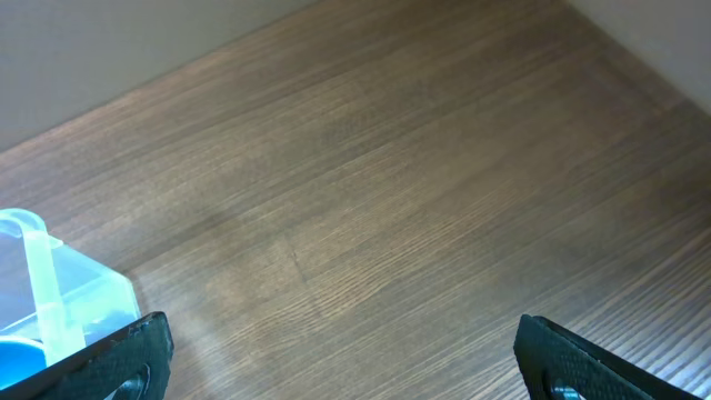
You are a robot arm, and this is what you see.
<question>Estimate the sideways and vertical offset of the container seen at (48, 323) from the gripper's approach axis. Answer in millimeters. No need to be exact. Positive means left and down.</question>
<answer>[+191, +93]</answer>
